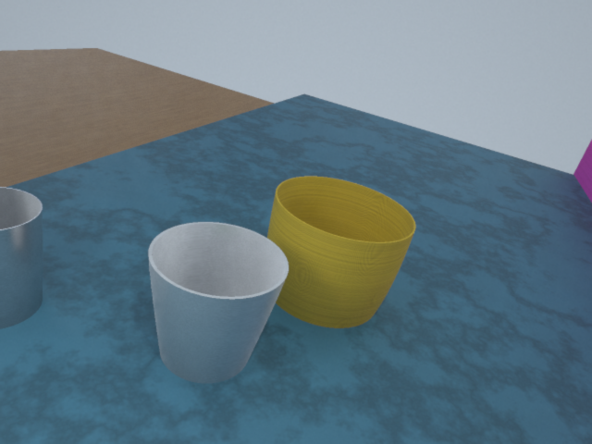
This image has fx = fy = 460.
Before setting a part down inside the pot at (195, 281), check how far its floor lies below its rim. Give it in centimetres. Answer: 11.8
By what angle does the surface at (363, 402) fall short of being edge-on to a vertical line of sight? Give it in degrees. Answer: 90
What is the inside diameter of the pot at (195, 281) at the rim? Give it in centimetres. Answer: 13.0
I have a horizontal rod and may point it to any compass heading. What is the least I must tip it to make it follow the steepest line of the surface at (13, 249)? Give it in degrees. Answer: 89
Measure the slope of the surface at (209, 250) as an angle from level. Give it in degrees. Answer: 81
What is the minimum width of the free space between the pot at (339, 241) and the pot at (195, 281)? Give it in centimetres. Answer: 4.7
